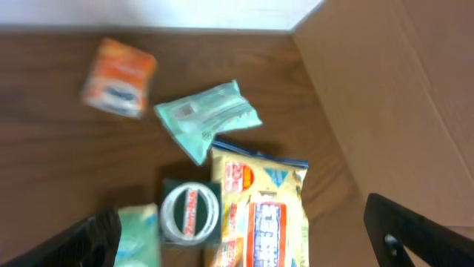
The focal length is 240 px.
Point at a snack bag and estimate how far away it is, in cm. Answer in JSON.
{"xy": [124, 67], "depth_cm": 26.2}
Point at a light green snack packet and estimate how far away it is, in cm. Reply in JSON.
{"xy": [138, 245], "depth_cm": 21.5}
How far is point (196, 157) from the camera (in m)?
0.287
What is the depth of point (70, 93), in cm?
25.3
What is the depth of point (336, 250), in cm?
38.6
